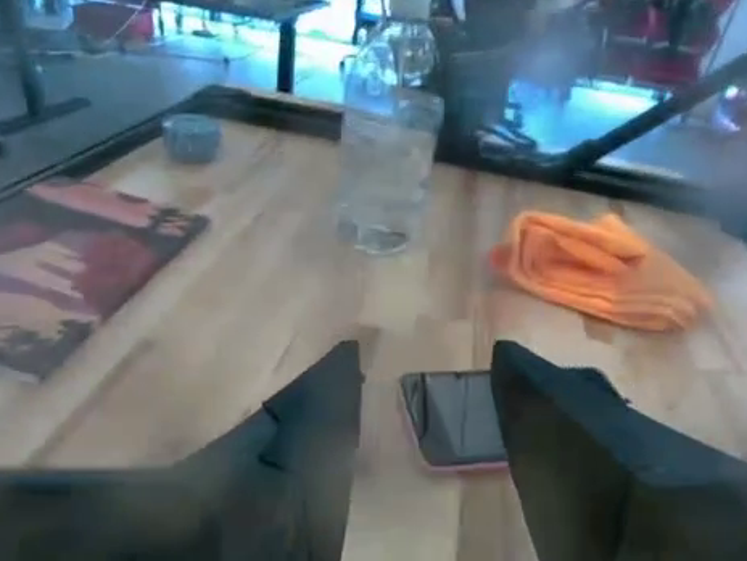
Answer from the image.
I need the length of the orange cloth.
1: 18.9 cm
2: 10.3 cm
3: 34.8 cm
1

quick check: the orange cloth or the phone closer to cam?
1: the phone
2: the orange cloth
1

